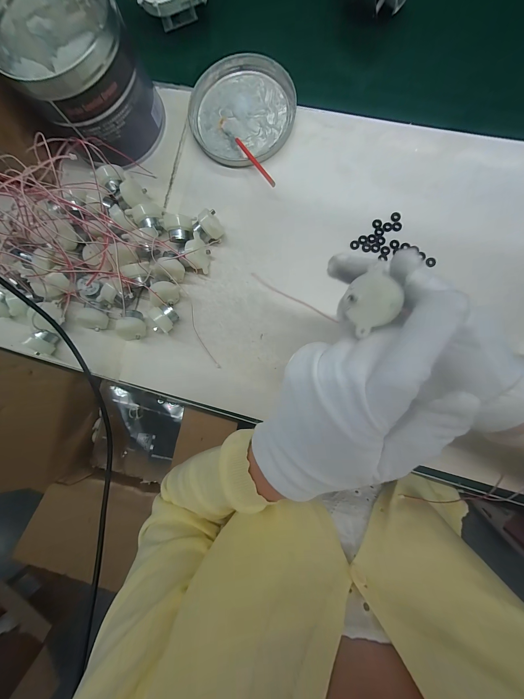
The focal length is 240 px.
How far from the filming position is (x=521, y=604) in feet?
0.589

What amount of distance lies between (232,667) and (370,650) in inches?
3.43

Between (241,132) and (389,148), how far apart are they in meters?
0.179

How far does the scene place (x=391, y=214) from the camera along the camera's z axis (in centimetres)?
28.0

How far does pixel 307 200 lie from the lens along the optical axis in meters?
0.290

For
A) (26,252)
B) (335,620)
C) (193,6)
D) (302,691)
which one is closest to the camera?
(302,691)

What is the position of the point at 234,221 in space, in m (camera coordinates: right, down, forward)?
(-0.034, -0.158, 0.295)

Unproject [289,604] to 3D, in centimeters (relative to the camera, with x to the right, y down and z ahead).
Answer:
(1.9, 17.6, 16.5)

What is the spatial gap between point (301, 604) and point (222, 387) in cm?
19.5

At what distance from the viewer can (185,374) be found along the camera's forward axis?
29.5cm

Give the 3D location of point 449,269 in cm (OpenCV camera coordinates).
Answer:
(21.2, -9.0, 27.0)

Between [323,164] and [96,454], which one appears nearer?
[323,164]

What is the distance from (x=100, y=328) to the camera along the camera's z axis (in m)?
0.296

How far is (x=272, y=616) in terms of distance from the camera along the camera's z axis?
15.9 centimetres

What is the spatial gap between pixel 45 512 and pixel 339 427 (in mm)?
717

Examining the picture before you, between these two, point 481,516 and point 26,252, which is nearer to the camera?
point 26,252

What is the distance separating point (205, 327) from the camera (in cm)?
29.3

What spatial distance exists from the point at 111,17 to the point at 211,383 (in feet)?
1.204

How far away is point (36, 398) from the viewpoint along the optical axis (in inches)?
20.62

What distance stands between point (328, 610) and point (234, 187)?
0.415 metres

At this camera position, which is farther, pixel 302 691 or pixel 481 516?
pixel 481 516

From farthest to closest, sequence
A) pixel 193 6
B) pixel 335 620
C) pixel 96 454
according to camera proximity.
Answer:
1. pixel 96 454
2. pixel 193 6
3. pixel 335 620

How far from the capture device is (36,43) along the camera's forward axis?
10.44 inches
